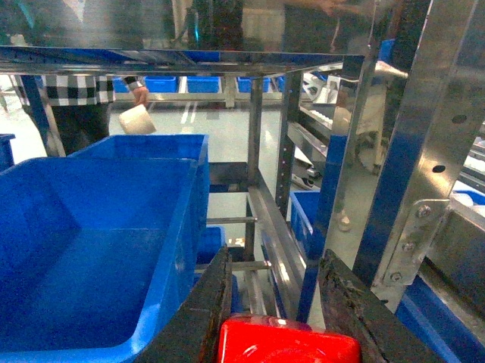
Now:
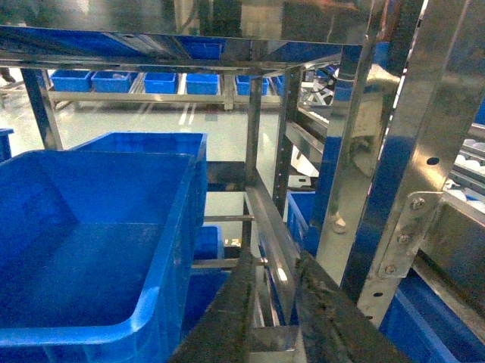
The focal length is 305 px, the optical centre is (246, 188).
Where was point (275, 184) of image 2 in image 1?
[278, 183]
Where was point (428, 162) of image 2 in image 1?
[434, 170]
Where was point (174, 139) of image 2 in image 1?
[175, 141]
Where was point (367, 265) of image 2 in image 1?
[372, 273]
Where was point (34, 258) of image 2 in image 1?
[37, 266]
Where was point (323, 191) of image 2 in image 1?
[326, 201]
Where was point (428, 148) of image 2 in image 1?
[434, 155]
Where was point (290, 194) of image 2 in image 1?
[293, 193]
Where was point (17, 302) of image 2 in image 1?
[20, 313]
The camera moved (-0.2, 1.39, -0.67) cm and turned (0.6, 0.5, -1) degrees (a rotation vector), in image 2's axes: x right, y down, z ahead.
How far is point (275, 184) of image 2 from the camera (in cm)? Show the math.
Same point in image 1: (278, 183)
Lens distortion: small
With the camera's turn undone = (278, 183) rotated by (-0.6, -0.5, 1) degrees = (275, 187)
Parallax in y = 187 − 184 = 3 px, too small to triangulate
Depth by eye ≈ 105.3 cm
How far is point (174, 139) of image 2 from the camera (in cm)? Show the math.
Same point in image 1: (175, 141)
Lens distortion: small
With the camera's turn undone = (175, 141) rotated by (-0.6, -0.5, 1) degrees = (173, 143)
Parallax in y = 143 − 139 = 4 px, too small to triangulate
Depth by eye ≈ 105.1 cm
